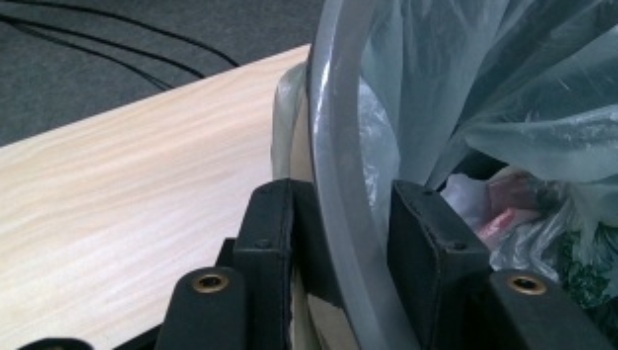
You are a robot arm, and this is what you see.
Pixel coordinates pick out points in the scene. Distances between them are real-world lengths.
Distance (pixel (581, 87), pixel (338, 131)): 16.9 centimetres
pixel (593, 242) / pixel (472, 40) distance: 13.3 centimetres
pixel (70, 256) distance from viewpoint: 34.6 centimetres
pixel (593, 242) depth estimate: 22.8 centimetres
3D dist pixel (113, 202) to pixel (463, 115): 29.8 centimetres
camera proximity pixel (113, 202) vs pixel (463, 115): pixel (463, 115)
